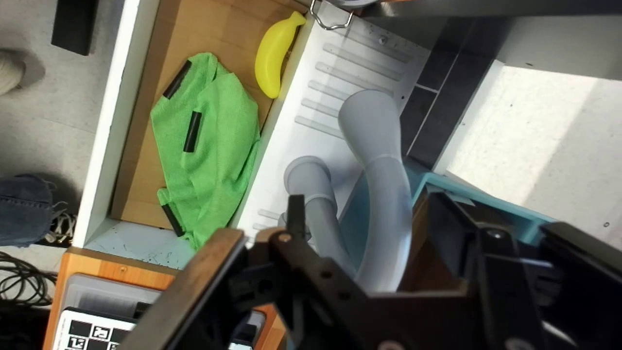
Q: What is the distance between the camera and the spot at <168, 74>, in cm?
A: About 40.8 cm.
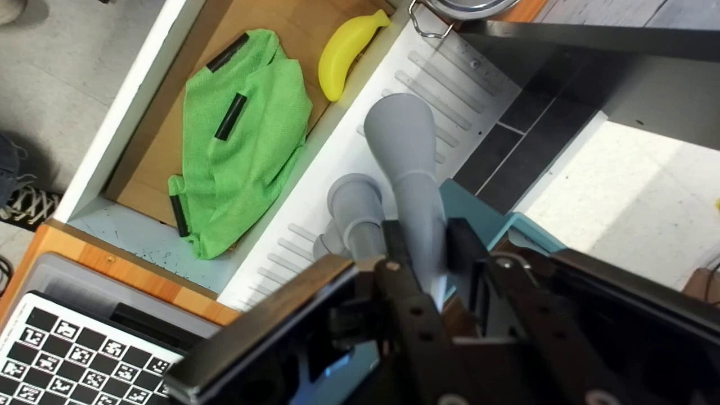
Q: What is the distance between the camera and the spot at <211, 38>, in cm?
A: About 39.5 cm.
